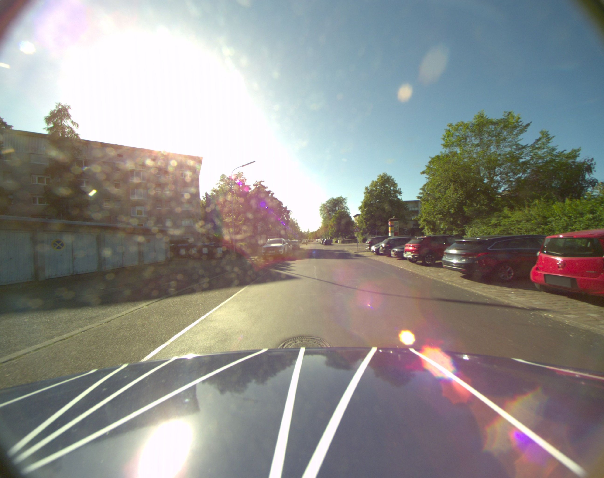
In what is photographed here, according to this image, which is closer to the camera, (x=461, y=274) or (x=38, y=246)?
(x=461, y=274)

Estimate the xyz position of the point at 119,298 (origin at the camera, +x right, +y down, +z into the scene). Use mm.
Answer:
(-5899, 1842, 6826)

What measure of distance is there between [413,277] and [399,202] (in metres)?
46.2

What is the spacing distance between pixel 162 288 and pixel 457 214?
20.4m

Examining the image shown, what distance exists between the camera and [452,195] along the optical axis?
17.3 meters

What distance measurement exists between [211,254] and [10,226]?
10841mm

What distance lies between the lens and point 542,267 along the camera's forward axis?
5150 mm

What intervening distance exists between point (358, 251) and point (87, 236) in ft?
74.3

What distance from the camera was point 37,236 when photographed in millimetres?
9627

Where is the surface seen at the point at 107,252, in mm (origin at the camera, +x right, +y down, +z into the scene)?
(-11975, 653, 12946)

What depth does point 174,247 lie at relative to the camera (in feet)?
70.7

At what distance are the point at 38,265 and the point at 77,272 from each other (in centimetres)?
178

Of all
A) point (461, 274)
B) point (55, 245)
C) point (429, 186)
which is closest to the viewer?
point (461, 274)

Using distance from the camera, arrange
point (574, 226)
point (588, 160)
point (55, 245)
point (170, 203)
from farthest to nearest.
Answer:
point (588, 160)
point (170, 203)
point (55, 245)
point (574, 226)

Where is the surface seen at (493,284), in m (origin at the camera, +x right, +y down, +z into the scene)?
(5.99, 1.35, 6.66)

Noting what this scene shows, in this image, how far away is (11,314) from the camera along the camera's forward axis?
5.36m

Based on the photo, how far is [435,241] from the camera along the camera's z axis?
1073 cm

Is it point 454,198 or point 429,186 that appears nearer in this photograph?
point 454,198

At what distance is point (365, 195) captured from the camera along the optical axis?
54164 millimetres

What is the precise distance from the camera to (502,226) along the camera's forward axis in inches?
497

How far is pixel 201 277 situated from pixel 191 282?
1.03m

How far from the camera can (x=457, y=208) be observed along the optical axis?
1585 centimetres

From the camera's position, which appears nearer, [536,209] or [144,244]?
[536,209]
